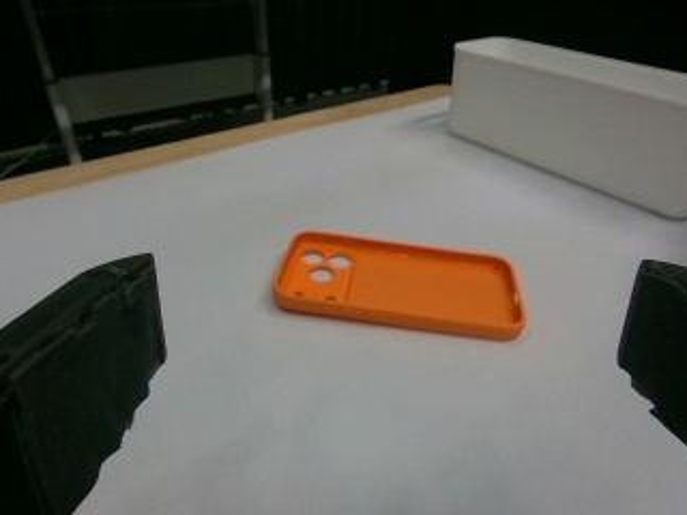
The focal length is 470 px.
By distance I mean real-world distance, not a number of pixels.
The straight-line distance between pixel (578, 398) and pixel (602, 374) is 1.0 in.
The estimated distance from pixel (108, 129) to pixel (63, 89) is 21.3 in.
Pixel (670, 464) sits 8.3 in from the camera.
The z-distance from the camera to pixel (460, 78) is 19.4 in.
